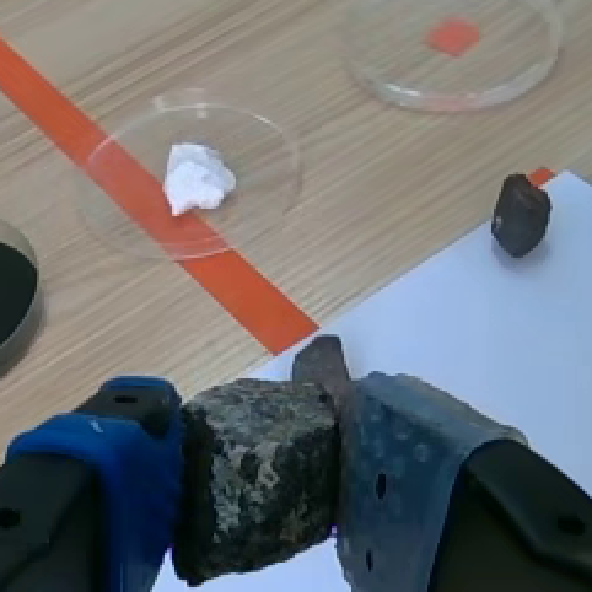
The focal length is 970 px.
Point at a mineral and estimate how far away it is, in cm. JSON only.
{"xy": [259, 482], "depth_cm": 13.8}
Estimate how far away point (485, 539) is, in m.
0.107
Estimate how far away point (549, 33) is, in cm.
41.5
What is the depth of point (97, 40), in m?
0.462
